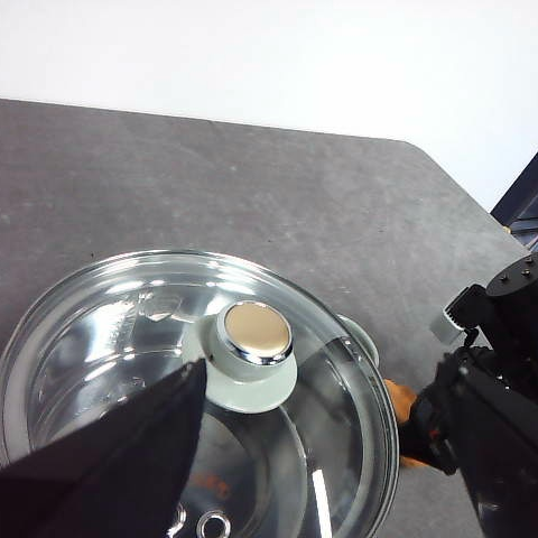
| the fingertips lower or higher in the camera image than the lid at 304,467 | Higher |
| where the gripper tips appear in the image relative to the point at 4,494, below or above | Above |
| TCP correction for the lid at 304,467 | Left 1.4 cm, down 20.4 cm |
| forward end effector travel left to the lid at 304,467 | 19.4 cm |
